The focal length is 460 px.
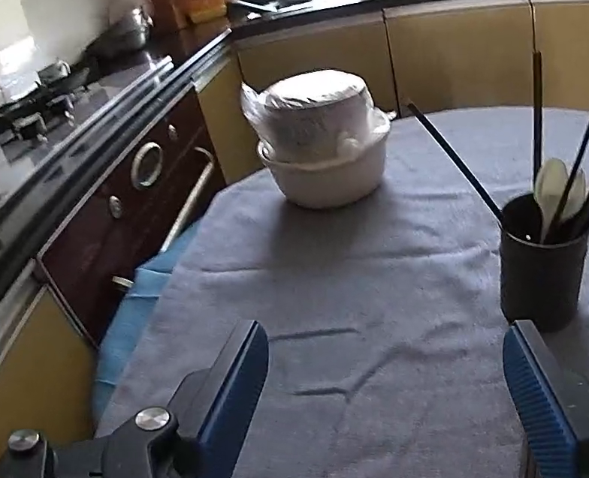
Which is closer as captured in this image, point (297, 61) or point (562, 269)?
point (562, 269)

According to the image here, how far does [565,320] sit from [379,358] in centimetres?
17.1

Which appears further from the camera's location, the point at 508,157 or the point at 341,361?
the point at 508,157

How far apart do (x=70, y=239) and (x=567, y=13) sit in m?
1.313

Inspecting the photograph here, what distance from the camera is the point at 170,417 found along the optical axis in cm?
8.3

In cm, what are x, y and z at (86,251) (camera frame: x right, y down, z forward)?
(-26.1, 1.9, 53.4)

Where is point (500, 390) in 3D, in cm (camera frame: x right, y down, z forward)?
(16.0, 12.5, 33.0)

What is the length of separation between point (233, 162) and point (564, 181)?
34.24 inches

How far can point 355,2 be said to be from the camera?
1114 millimetres

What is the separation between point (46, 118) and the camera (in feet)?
2.275

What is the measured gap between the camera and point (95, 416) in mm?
430

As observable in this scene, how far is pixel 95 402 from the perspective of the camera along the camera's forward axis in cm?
44.4

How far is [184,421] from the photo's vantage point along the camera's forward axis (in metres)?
0.084

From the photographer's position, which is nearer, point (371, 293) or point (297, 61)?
point (371, 293)

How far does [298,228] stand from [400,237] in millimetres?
137

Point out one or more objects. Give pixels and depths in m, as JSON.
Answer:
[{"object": "wrapped bowl", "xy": [327, 154], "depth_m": 0.551}, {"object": "holder", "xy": [544, 268], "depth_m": 0.321}, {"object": "pale spoon", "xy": [554, 187], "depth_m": 0.340}, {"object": "cloth-covered bench", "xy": [382, 444], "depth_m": 0.327}]

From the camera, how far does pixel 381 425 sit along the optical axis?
1.118 ft

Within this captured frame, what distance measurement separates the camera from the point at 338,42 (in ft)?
3.874
